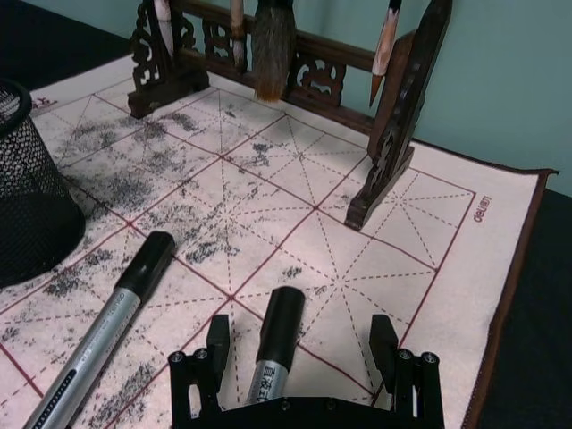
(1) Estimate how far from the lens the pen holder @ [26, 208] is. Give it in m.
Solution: 0.201 m
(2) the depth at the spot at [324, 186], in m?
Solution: 0.296 m
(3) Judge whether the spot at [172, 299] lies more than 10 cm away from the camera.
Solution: yes
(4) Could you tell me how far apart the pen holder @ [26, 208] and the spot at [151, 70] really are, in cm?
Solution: 20.6 cm
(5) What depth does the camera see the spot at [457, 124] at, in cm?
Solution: 33.1 cm
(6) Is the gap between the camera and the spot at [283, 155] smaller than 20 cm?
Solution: no
